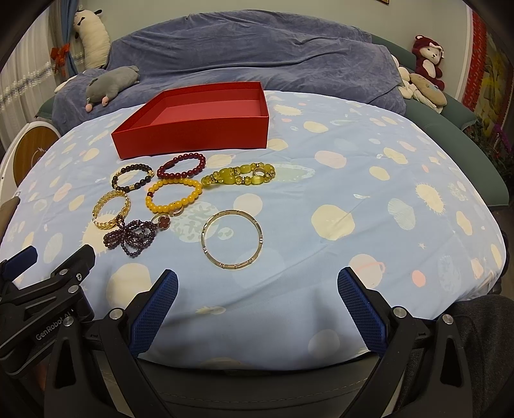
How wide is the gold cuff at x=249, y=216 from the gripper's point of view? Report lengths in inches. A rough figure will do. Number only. 2
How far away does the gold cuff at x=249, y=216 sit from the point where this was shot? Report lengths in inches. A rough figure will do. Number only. 7
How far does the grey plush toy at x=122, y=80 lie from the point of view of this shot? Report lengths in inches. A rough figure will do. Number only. 31
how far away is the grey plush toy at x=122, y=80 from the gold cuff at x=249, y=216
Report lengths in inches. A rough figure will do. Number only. 52
